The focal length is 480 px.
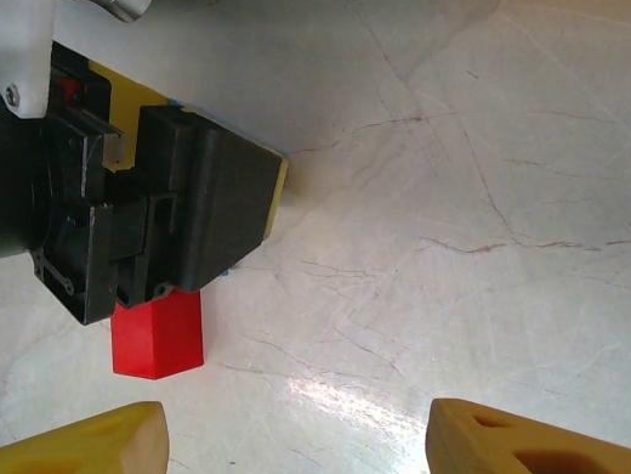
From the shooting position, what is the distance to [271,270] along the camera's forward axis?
217 mm

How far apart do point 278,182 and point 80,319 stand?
0.08 metres

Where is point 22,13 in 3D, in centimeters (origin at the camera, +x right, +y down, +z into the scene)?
(-7.1, -5.4, 11.1)

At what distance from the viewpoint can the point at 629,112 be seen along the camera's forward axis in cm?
14.9

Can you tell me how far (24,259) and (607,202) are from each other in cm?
34.9

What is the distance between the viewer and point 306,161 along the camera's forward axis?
208 millimetres

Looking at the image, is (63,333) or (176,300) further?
(63,333)

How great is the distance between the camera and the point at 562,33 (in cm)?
15.8

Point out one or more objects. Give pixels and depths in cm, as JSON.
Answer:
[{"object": "red lego", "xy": [158, 337], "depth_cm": 21.5}]

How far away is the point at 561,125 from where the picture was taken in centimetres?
15.8

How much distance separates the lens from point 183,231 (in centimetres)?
14.8

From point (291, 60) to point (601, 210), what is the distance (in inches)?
5.31

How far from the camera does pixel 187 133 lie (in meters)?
0.13

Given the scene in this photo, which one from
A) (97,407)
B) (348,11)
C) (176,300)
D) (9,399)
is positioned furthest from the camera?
(9,399)

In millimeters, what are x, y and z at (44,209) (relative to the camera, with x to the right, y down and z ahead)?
(-79, -8, 134)

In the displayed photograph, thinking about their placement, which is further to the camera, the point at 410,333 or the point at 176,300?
the point at 176,300

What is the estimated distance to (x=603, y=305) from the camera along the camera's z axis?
0.15m
